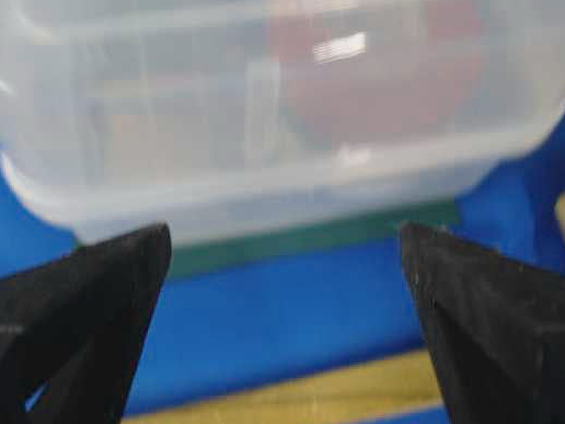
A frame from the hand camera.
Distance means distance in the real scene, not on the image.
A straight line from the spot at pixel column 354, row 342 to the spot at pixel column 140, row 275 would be 6.6 inches long.
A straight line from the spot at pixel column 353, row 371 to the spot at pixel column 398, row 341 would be 1.0 inches long.
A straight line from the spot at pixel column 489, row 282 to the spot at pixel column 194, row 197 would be 5.7 inches long.
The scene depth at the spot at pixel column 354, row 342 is 11.6 inches.
